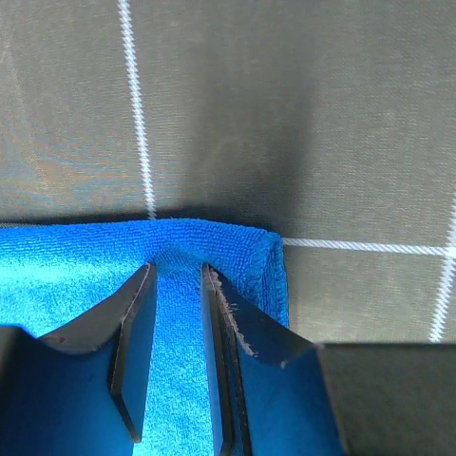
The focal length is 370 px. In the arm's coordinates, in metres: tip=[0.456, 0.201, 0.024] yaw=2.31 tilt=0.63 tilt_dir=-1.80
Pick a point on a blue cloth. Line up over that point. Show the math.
Blue cloth: at (29, 277)
Going straight down, the gripper lands at: (178, 271)
Gap right in the picture ≈ -0.078 m
Gap up in the picture ≈ -0.019 m
Picture right, in the arm's axes = (cos(yaw), sin(yaw)) = (cos(2.31), sin(2.31)) = (-0.674, 0.739)
Picture up, in the arm's axes = (-sin(yaw), cos(yaw)) = (-0.739, -0.674)
Move = gap right × picture right + gap up × picture up = -0.078 × (-0.674, 0.739) + (-0.019) × (-0.739, -0.674) = (0.067, -0.045) m
Goal = tip + move = (0.456, 0.201) + (0.067, -0.045) = (0.523, 0.156) m
Length of the move = √(0.067² + (-0.045)²) = 0.081 m
Already lined up (within 0.02 m)? 0.081 ≥ 0.02, so no
